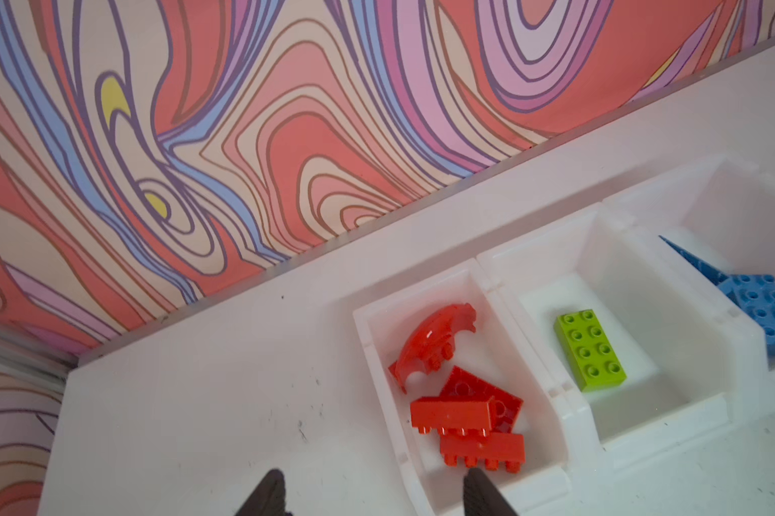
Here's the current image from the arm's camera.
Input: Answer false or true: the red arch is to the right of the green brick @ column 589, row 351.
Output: false
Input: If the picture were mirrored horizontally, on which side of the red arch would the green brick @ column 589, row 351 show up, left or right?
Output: left
